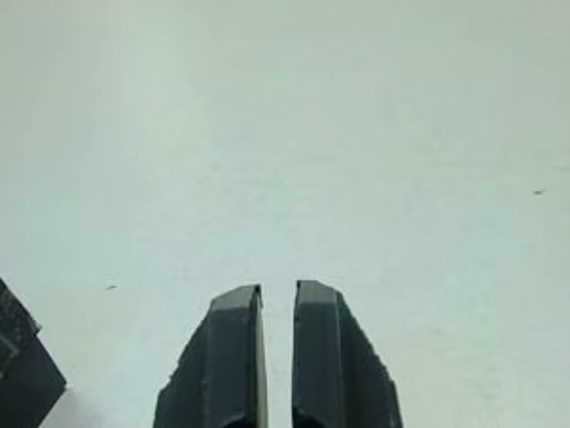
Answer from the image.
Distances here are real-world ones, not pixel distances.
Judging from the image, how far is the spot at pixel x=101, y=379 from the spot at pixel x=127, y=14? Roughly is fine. 17in
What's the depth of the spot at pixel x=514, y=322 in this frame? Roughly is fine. 6in
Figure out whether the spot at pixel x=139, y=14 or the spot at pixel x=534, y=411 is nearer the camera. the spot at pixel x=534, y=411
